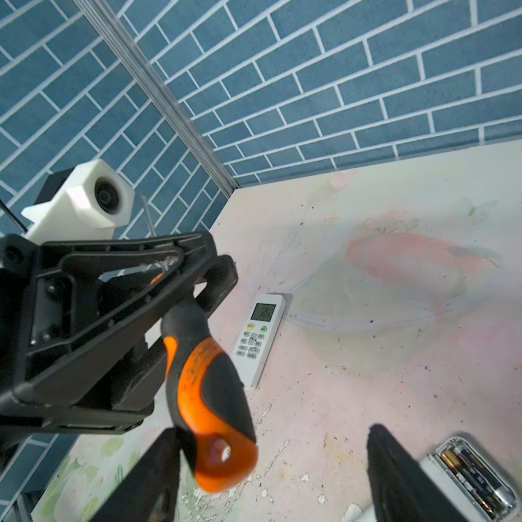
Input: how far left-right is the orange-and-black-handled screwdriver @ (206,388) relative to the hand
Use a full sentence.
Output: The off-center distance of the orange-and-black-handled screwdriver @ (206,388) from the gripper centerline is 1.9cm left.
Input: What distance along the pointing axis separates the jaws from the orange-and-black-handled screwdriver @ (206,388)? Use a full sentence.
Output: Depth-wise, along the approach, the orange-and-black-handled screwdriver @ (206,388) lies in front of the fingers by 0.6cm.
Input: vertical offset of the orange-and-black-handled screwdriver @ (206,388) from the tool axis in the end effector's frame? Use a full sentence.
Output: According to the wrist camera, the orange-and-black-handled screwdriver @ (206,388) sits relative to the claw's center line at 1.5cm up.
